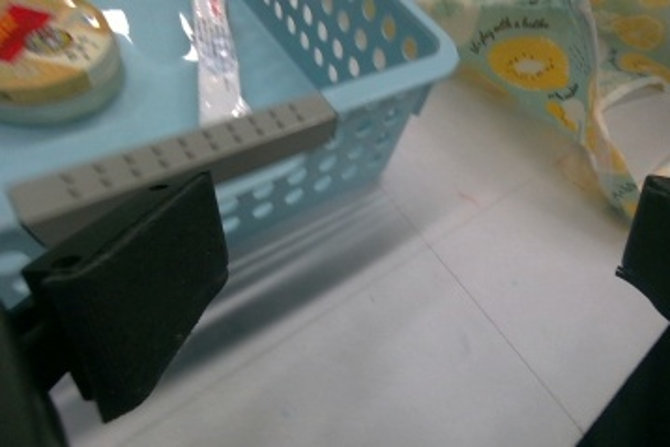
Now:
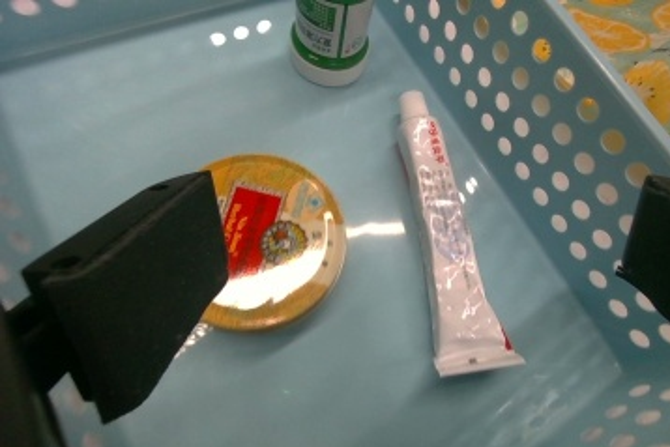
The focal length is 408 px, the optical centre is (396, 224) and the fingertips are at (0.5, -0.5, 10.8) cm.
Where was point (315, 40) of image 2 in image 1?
out of view
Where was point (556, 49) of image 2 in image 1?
out of view
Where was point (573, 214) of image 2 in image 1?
[316, 35]
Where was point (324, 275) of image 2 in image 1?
[85, 65]
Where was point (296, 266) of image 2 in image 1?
[59, 57]
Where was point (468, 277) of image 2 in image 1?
[228, 84]
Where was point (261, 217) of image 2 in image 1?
[29, 23]
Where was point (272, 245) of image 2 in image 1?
[37, 41]
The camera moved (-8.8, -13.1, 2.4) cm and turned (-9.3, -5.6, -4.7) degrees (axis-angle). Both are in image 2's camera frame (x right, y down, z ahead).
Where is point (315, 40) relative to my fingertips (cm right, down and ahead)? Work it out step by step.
Match in image 1: out of view, so can't triangulate
Depth by eye ≈ 18.7 cm
Right of the camera = (x - centre x) · depth / focal length = (315 - 396) · 18.7 / 408 = -3.7 cm
Down from the camera = (y - centre y) · depth / focal length = (40 - 224) · 18.7 / 408 = -8.4 cm
Offset = (right, down, depth) - fingertips = (-3.7, -8.4, 18.7) - (0.5, -0.5, 10.8) = (-4.2, -7.9, 7.9) cm
Between the fingers? no
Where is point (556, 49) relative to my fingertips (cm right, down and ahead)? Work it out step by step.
Match in image 1: out of view, so can't triangulate
Depth by eye ≈ 15.2 cm
Right of the camera = (x - centre x) · depth / focal length = (556 - 396) · 15.2 / 408 = 6.0 cm
Down from the camera = (y - centre y) · depth / focal length = (49 - 224) · 15.2 / 408 = -6.5 cm
Offset = (right, down, depth) - fingertips = (6.0, -6.5, 15.2) - (0.5, -0.5, 10.8) = (5.5, -6.0, 4.4) cm
Between the fingers? no
